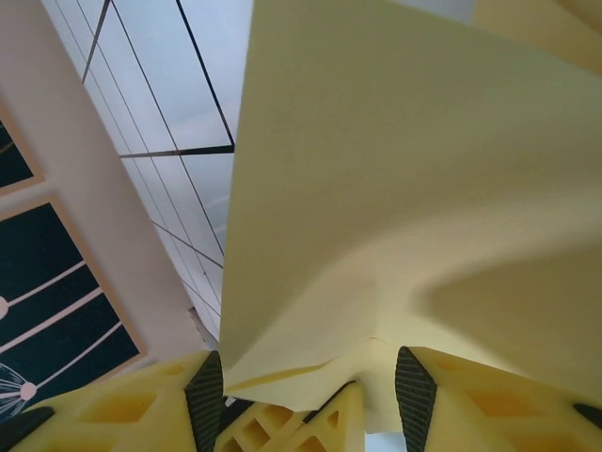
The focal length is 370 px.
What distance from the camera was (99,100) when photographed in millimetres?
435

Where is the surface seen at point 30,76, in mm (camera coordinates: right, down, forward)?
(-388, -220, 528)

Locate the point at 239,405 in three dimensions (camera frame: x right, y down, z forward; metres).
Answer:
(-0.025, 0.072, 0.151)

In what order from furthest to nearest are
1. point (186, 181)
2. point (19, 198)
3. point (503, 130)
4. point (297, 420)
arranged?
point (19, 198) > point (186, 181) > point (297, 420) > point (503, 130)

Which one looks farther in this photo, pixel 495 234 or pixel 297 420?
pixel 297 420

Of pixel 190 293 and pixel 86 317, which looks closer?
pixel 190 293

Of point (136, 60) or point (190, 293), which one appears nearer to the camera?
point (136, 60)

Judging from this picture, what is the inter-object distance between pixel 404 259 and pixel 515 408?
0.166 feet

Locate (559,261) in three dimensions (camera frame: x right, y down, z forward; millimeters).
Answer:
(54, 6, 76)

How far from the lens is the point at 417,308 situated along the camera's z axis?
11.7cm

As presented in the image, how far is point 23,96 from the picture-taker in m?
0.53

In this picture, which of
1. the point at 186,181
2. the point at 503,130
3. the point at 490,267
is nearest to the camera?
the point at 503,130

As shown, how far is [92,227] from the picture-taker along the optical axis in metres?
0.60

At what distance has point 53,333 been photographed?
0.60 m

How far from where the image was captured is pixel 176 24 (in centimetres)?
16.4

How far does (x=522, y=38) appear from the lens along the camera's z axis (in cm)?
6.0

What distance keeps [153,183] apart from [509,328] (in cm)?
37.1

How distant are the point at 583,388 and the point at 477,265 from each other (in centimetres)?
3.6

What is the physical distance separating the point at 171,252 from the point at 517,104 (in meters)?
0.52

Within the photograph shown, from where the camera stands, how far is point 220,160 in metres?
0.20

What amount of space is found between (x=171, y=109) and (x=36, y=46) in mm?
461

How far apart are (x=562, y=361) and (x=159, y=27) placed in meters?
0.21

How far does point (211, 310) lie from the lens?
0.48 meters
